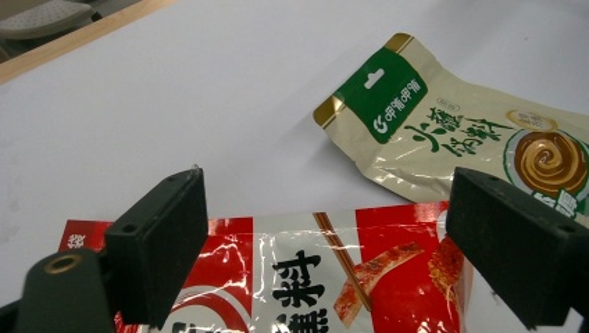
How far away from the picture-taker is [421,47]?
23.8cm

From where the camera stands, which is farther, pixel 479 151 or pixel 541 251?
pixel 479 151

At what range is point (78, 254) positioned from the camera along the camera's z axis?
0.064m

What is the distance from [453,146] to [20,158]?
1.040 ft

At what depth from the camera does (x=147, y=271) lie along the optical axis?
0.065 meters

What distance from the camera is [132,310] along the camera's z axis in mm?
66

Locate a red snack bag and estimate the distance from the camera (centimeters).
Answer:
(306,276), 15.3 centimeters

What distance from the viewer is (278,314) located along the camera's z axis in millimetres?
147

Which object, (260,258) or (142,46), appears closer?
(260,258)

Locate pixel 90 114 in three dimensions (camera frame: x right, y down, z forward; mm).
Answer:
(-172, -44, 255)

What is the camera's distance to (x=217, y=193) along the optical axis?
198mm

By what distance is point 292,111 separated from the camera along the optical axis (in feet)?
0.771

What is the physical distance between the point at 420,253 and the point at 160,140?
0.193m

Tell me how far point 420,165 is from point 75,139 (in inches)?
10.19

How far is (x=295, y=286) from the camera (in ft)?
0.500

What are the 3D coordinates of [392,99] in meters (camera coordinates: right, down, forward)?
(0.071, -0.048, 0.216)

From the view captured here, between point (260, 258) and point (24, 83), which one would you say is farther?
point (24, 83)

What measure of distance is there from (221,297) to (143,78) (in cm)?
21.9
